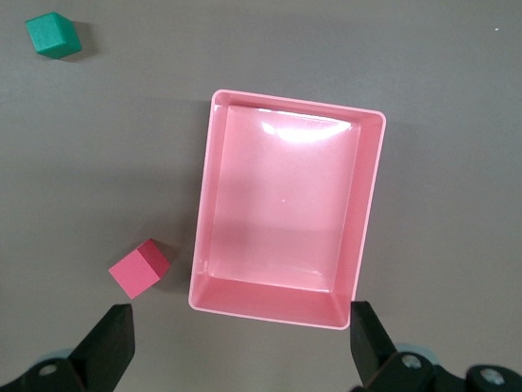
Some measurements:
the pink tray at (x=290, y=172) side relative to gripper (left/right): right
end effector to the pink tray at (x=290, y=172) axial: 446 millimetres
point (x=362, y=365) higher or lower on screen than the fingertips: lower
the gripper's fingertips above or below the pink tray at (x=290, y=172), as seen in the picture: below
